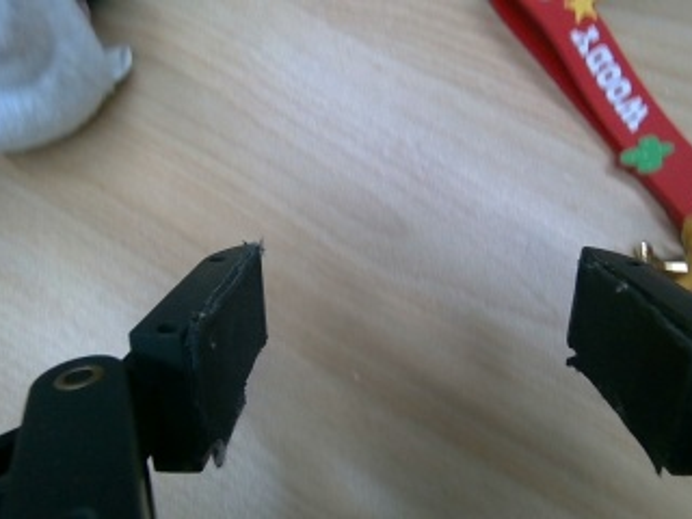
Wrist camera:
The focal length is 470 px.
- est. distance the spot at pixel [591, 394] to the red strap seen at [615, 98]: 0.08 m
- measured depth of the red strap seen at [615, 98]: 0.13 m
- sensor-to-spot at pixel [450, 284] distance: 0.13 m
- the spot at pixel [269, 267] range from camera: 0.13 m
- estimated depth of the spot at pixel [403, 392]: 0.12 m
